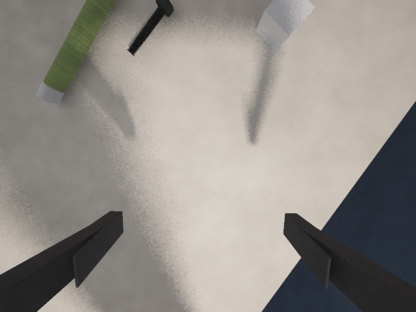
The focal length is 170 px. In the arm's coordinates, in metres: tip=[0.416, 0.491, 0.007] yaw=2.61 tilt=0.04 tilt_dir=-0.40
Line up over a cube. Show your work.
Cube: at (283, 20)
Where the gripper would land: (207, 185)
Error right in the image ≈ 0.058 m
Error up in the image ≈ 0.146 m
Image right, in the arm's axes = (cos(yaw), sin(yaw)) = (cos(2.61), sin(2.61)) = (-0.862, 0.507)
Image up, in the arm's axes = (-sin(yaw), cos(yaw)) = (-0.507, -0.862)
Move = error right × image right + error up × image up = 0.058 × (-0.862, 0.507) + 0.146 × (-0.507, -0.862) = (-0.124, -0.096) m
Target = tip + move = (0.416, 0.491) + (-0.124, -0.096) = (0.292, 0.395) m
Length of the move = √((-0.124)² + (-0.096)²) = 0.157 m
Lined up already (within 0.02 m)? 0.157 ≥ 0.02, so no
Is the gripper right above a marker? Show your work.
Marker: at (74, 49)
Where the gripper would land: (207, 185)
Error right in the image ≈ -0.122 m
Error up in the image ≈ 0.129 m
Image right, in the arm's axes = (cos(yaw), sin(yaw)) = (cos(2.61), sin(2.61)) = (-0.862, 0.507)
Image up, in the arm's axes = (-sin(yaw), cos(yaw)) = (-0.507, -0.862)
Move = error right × image right + error up × image up = -0.122 × (-0.862, 0.507) + 0.129 × (-0.507, -0.862) = (0.040, -0.173) m
Target = tip + move = (0.416, 0.491) + (0.040, -0.173) = (0.456, 0.318) m
Length of the move = √(0.040² + (-0.173)²) = 0.178 m
Lined up (within 0.02 m)? 0.178 ≥ 0.02, so no
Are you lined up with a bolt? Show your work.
Bolt: at (151, 24)
Where the gripper would land: (207, 185)
Error right in the image ≈ -0.053 m
Error up in the image ≈ 0.152 m
Image right, in the arm's axes = (cos(yaw), sin(yaw)) = (cos(2.61), sin(2.61)) = (-0.862, 0.507)
Image up, in the arm's axes = (-sin(yaw), cos(yaw)) = (-0.507, -0.862)
Move = error right × image right + error up × image up = -0.053 × (-0.862, 0.507) + 0.152 × (-0.507, -0.862) = (-0.031, -0.158) m
Target = tip + move = (0.416, 0.491) + (-0.031, -0.158) = (0.385, 0.333) m
Length of the move = √((-0.031)² + (-0.158)²) = 0.161 m
Lined up (within 0.02 m)? 0.161 ≥ 0.02, so no
